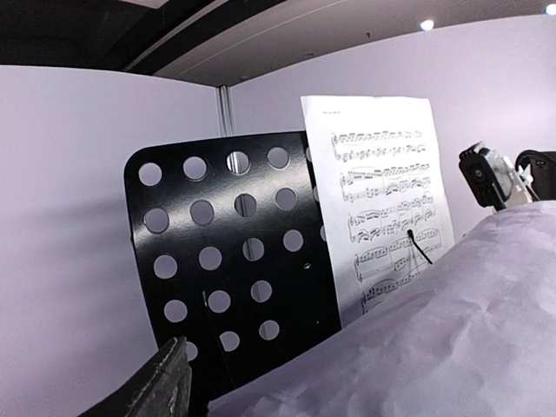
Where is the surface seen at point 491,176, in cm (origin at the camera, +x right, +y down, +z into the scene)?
(18.1, -2.3, 20.3)

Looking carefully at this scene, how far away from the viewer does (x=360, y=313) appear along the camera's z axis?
0.313 meters

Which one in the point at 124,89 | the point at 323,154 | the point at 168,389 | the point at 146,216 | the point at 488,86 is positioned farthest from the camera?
the point at 124,89

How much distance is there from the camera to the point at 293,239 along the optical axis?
0.301 m

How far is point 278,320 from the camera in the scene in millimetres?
288

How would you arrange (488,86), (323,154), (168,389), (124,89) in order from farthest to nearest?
1. (124,89)
2. (488,86)
3. (323,154)
4. (168,389)

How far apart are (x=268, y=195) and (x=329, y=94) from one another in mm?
480

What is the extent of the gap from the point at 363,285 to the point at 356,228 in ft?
0.214

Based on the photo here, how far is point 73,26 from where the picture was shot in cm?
199.8

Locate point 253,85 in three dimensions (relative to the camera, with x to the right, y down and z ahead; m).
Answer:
(-0.063, -0.335, 0.788)

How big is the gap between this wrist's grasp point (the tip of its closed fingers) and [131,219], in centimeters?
20.7

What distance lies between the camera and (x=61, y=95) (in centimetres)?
44.8

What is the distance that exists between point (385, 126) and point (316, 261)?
18.8cm

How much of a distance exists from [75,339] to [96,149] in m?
0.387

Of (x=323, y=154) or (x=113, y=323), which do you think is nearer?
(x=323, y=154)

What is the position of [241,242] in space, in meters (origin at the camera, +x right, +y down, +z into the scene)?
(-0.033, 0.037, 0.284)

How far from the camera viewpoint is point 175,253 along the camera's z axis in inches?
10.21

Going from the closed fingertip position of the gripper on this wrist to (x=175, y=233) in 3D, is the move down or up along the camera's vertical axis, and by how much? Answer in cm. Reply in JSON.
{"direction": "up", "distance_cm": 2.5}

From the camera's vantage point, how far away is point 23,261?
1.285 ft

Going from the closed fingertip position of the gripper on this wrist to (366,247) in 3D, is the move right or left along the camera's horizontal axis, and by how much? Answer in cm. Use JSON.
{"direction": "right", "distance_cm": 10.3}

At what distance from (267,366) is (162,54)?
10.090 ft

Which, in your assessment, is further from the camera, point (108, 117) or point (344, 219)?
point (108, 117)

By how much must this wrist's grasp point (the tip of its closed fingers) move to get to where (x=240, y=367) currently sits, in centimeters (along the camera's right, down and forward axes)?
(-3.6, 11.4, 17.5)

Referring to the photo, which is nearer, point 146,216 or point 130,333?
point 146,216

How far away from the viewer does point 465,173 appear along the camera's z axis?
0.229 meters

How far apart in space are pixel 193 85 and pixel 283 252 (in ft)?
2.049

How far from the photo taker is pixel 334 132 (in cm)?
32.2
